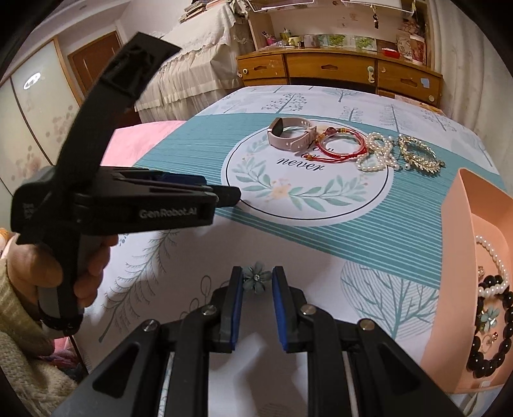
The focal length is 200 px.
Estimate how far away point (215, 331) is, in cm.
7.0
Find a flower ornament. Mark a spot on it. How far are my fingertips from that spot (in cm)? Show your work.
Where the fingertips would meet: pixel (258, 275), depth ≈ 12.9 cm
Flower ornament: pixel (255, 278), depth ≈ 12.7 cm
Ahead = object depth - fingertip depth = 12.7 - 12.9 = -0.2 cm
Right of the fingertips ≈ -0.2 cm
Down from the fingertips ≈ 0.2 cm
Straight-line distance = √(ahead² + right² + down²) = √((-0.2)² + (-0.2)² + 0.2²) = 0.3 cm
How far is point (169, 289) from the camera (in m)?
0.146
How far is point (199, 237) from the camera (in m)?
0.173
